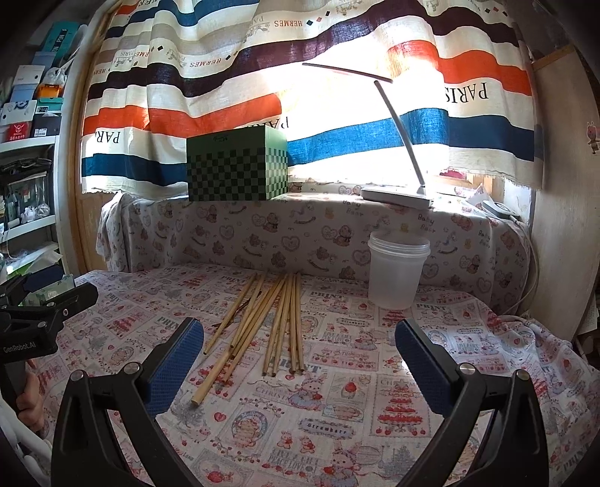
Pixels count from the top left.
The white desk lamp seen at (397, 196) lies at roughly 0.356 metres from the camera.
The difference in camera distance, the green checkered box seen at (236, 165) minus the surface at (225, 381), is 0.185 metres.
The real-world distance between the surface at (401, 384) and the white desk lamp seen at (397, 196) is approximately 0.290 metres.
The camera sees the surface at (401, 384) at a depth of 0.183 metres.
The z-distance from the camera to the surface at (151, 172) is 0.466 metres.
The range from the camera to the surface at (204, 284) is 0.392 metres.
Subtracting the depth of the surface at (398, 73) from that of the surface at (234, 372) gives -0.097 metres.
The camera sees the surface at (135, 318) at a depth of 0.263 metres.
